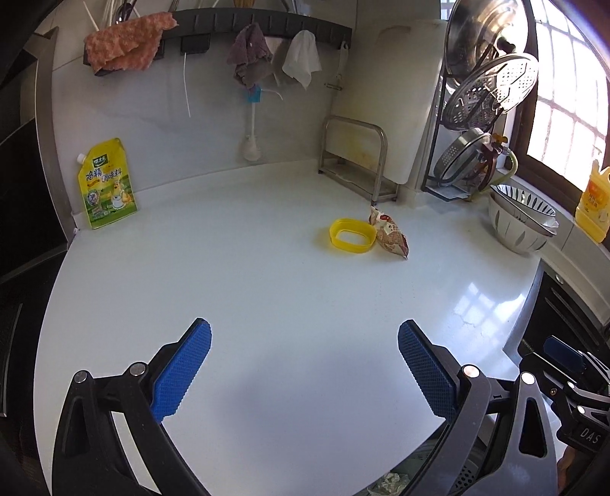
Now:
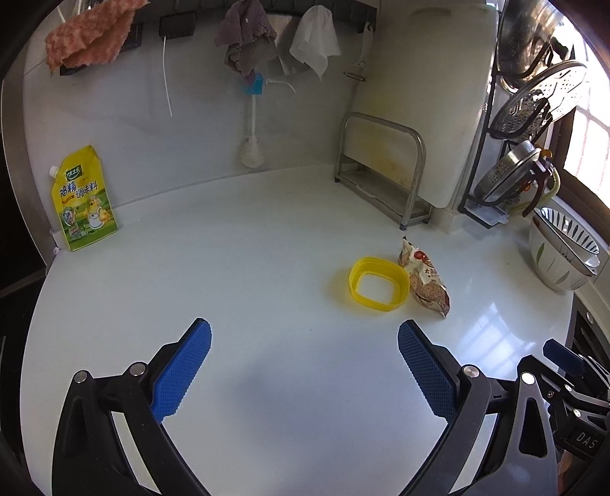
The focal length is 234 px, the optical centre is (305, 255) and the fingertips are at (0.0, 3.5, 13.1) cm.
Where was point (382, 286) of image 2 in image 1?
[355, 238]
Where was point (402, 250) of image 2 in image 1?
[371, 215]
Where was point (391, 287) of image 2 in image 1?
[362, 238]
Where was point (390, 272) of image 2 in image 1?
[362, 229]
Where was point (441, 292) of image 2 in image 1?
[400, 237]
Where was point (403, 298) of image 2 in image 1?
[371, 244]
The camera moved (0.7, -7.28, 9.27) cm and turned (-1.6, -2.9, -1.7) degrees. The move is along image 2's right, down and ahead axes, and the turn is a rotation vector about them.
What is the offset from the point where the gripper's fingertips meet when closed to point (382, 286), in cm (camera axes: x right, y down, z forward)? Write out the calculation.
In image 1: (355, 238)
Lens distortion: small
Without the rotation = (355, 238) rotated by (1.6, 2.9, 1.7) degrees = (368, 233)
Shift in y = 233 − 286 = -53 px
Pixels from centre = 233 − 255 = -22 px
Depth = (focal length × move down − pixels from centre × move ahead) / shift = (234 × (-7.28) − (-22) × 9.27) / (-53) = (-1703.52 − (-203.94)) / (-53) = -1499.58 / (-53) = 28.3 cm
Right of the camera ≈ 9.8 cm
Down from the camera ≈ 4.0 cm
Offset = (right, down, depth) − fingertips = (9.8, 4.0, 28.3) − (0.0, 3.5, 13.1) = (9.8, 0.5, 15.2) cm
Between the fingers? no
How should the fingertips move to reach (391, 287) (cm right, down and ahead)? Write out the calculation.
In image 1: (362, 238)
Lens distortion: small
Without the rotation = (362, 238) rotated by (1.6, 2.9, 1.7) degrees = (375, 233)
Shift in y = 233 − 287 = -54 px
Pixels from centre = 233 − 255 = -22 px
Depth = (focal length × move down − pixels from centre × move ahead) / shift = (234 × (-7.28) − (-22) × 9.27) / (-54) = (-1703.52 − (-203.94)) / (-54) = -1499.58 / (-54) = 27.8 cm
Right of the camera ≈ 10.8 cm
Down from the camera ≈ 4.0 cm
Offset = (right, down, depth) − fingertips = (10.8, 4.0, 27.8) − (0.0, 3.5, 13.1) = (10.8, 0.5, 14.7) cm
Between the fingers? no
